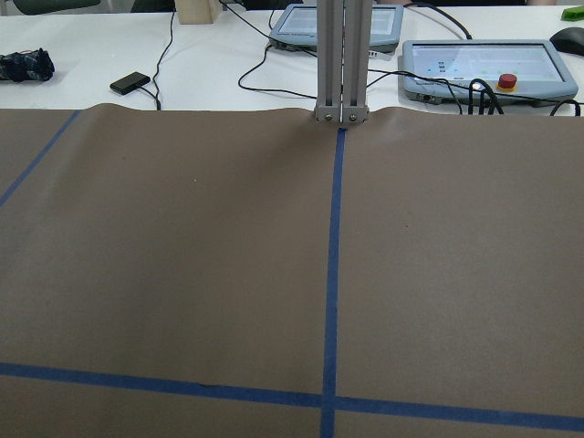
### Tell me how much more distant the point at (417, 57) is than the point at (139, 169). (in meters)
~0.329 meters

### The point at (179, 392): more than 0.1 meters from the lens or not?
yes

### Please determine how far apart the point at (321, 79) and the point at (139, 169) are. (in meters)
~0.257 meters

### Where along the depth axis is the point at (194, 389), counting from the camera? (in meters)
~0.331 meters

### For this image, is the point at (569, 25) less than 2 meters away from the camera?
yes

